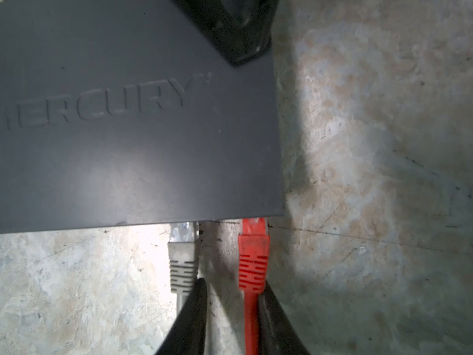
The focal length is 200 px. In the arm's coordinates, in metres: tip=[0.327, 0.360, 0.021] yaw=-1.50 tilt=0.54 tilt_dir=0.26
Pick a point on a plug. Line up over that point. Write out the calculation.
Plug: pixel (254, 246)
Spot straight below the gripper: (228, 280)
Offset right in the image ≈ 0.013 m
Offset up in the image ≈ 0.022 m
Image right, in the arm's axes = (cos(yaw), sin(yaw)) = (cos(-1.50), sin(-1.50)) = (0.071, -0.997)
Image up, in the arm's axes = (-sin(yaw), cos(yaw)) = (0.997, 0.071)
Move = offset right × image right + offset up × image up = 0.013 × (0.071, -0.997) + 0.022 × (0.997, 0.071) = (0.023, -0.011) m
Goal = tip + move = (0.327, 0.360) + (0.023, -0.011) = (0.350, 0.349) m
Length of the move = √(0.023² + (-0.011)²) = 0.025 m
Lined up already (within 0.02 m)? 0.025 ≥ 0.02, so no
